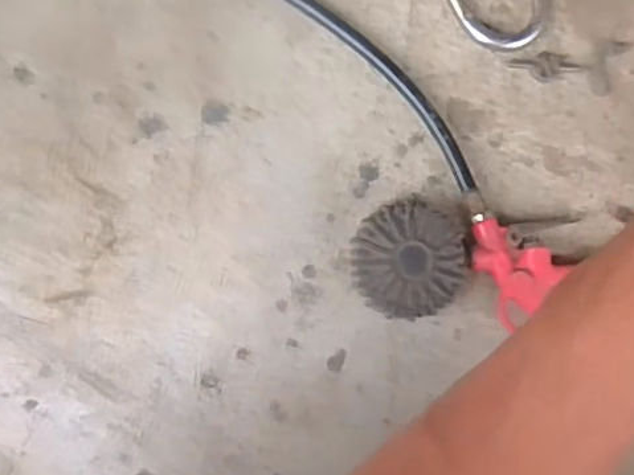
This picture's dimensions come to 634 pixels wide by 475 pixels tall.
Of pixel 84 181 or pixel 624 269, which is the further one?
pixel 84 181

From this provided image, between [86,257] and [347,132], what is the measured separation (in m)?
0.177

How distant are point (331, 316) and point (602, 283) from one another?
0.255 meters

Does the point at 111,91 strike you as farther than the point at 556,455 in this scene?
Yes

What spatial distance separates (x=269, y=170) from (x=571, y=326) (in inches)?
10.62

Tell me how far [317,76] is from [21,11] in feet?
0.592

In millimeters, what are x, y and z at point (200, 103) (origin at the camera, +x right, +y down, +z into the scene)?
(-71, -83, 483)

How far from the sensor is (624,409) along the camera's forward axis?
0.247 meters

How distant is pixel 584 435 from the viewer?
24.7 cm

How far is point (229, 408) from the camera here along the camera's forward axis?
18.97 inches

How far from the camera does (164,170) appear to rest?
19.03 inches

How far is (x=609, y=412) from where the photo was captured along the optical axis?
246mm

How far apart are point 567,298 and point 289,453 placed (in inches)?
11.07

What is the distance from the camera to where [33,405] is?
0.483m

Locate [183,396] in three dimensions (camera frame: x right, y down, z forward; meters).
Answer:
(-0.082, 0.099, 0.481)

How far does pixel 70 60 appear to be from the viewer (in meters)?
0.484

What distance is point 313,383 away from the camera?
19.01 inches

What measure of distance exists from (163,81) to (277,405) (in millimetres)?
214

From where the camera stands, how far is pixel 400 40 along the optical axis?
19.23 inches

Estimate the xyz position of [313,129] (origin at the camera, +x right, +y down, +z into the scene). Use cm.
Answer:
(-0.1, -6.8, 48.4)
